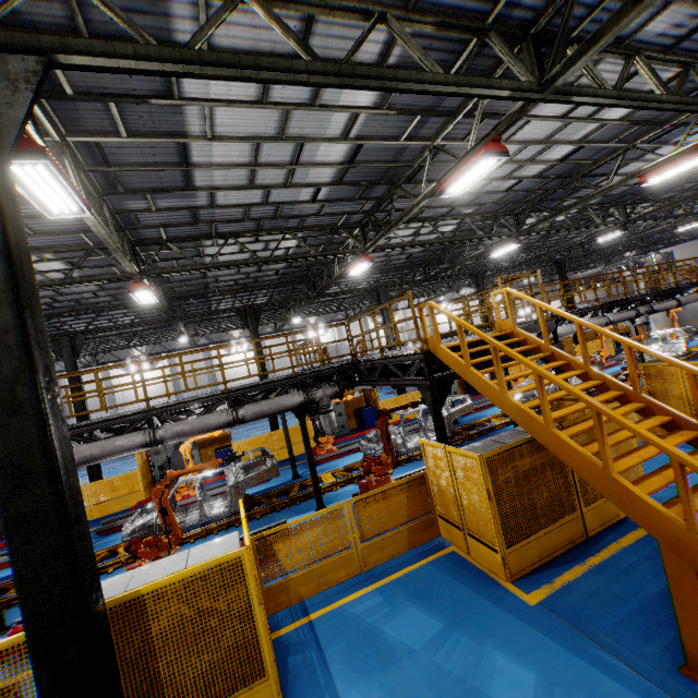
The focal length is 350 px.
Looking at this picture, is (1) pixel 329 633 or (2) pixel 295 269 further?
(2) pixel 295 269

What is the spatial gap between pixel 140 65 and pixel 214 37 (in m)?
1.71

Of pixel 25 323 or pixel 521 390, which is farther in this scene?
pixel 521 390

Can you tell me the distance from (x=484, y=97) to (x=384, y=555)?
8.74 metres

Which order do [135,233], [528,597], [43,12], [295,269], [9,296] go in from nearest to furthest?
[9,296], [43,12], [528,597], [135,233], [295,269]

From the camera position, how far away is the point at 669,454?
12.5ft

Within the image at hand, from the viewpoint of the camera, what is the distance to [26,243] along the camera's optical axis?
3.38 m

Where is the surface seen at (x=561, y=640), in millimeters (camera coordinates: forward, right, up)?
(4805, 2920, -4016)

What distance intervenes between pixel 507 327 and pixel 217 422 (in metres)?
7.69

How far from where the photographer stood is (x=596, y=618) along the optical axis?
502cm

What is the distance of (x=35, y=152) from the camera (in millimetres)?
4293

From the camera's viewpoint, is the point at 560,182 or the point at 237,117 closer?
the point at 237,117

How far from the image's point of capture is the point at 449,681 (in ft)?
15.1

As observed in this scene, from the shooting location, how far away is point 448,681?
4.59 meters

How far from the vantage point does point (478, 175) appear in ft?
24.9

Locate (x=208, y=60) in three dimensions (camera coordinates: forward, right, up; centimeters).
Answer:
(400, -161, 331)

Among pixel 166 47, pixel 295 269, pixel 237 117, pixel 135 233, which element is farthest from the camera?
pixel 295 269

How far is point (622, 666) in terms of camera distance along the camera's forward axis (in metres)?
4.29

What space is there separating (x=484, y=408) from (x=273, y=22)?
1787 centimetres

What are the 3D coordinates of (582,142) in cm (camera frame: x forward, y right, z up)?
(1045, 701, 619)

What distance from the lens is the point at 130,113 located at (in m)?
5.82

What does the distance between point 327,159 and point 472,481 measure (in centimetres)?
783

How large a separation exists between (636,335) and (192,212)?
1907cm
